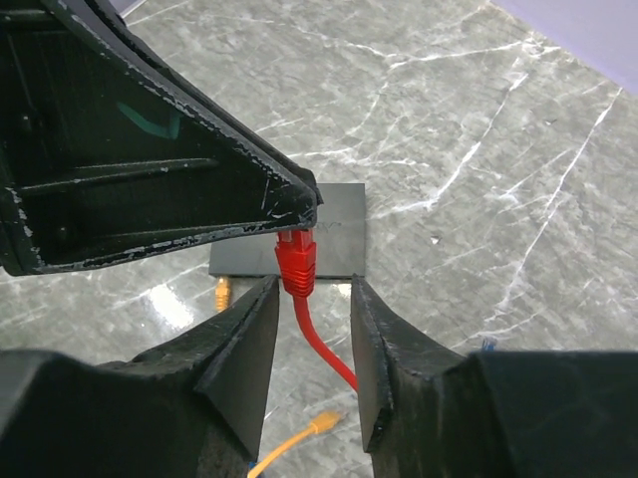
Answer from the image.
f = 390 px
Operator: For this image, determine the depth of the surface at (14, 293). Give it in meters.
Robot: 0.434 meters, roughly.
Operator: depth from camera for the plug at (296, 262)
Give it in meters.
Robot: The camera is 0.147 meters from the plug at (296, 262).
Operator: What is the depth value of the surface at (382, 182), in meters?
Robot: Approximately 0.439 meters.
